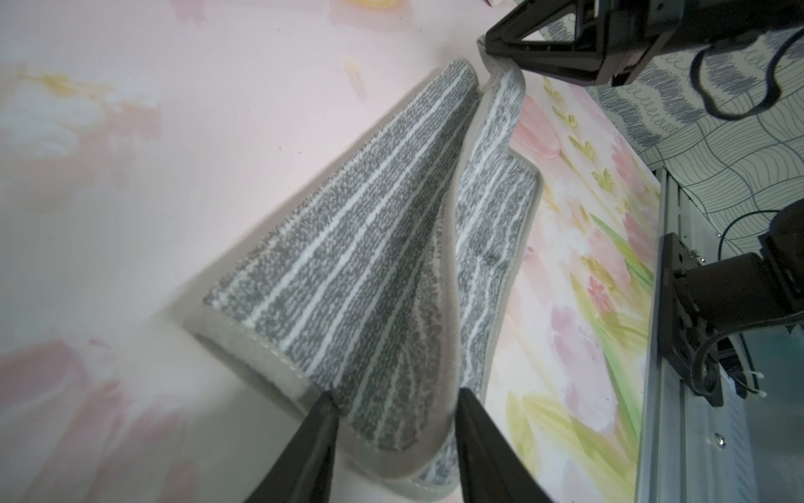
Input: Is the gripper to the left of the cloth at (361, 306) in the image?
A) Yes
B) No
Output: B) No
Input: What advance is still needed to bring the fingertips level with the cloth at (361, 306)?
A) 1.3 centimetres
B) 3.8 centimetres
C) 2.2 centimetres
D) 6.5 centimetres
Output: B) 3.8 centimetres
